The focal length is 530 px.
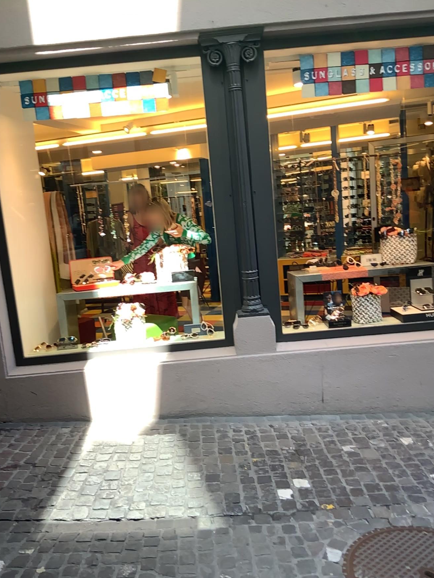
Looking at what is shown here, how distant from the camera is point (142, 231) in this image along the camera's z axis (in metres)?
4.75

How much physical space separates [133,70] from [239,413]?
2645 millimetres

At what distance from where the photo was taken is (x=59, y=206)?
483 centimetres

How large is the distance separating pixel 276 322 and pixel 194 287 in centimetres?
89

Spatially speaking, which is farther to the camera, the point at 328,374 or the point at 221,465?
the point at 328,374

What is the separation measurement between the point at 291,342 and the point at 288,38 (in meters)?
2.21

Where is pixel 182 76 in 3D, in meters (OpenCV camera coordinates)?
(-0.25, -1.56, 3.80)

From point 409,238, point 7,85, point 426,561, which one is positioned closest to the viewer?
point 426,561

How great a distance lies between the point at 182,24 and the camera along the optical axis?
3511 millimetres

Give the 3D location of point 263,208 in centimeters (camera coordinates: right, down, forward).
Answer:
(35, -60, 391)

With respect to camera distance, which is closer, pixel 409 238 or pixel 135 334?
pixel 135 334

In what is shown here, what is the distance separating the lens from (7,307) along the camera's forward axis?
395 cm

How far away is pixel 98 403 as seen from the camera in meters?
3.96

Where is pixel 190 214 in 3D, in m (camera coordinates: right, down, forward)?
(-0.24, -0.67, 4.65)

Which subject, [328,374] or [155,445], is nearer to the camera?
[155,445]

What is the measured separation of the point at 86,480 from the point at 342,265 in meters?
2.64

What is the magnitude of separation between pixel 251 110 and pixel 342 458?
2.43 m

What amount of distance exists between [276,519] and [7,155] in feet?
10.5

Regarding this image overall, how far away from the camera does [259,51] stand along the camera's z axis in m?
3.65

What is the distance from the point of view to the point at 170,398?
4008mm

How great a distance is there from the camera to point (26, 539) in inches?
104

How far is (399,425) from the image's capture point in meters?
3.78

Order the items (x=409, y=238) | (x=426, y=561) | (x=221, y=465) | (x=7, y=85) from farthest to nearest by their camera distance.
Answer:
(x=409, y=238), (x=7, y=85), (x=221, y=465), (x=426, y=561)
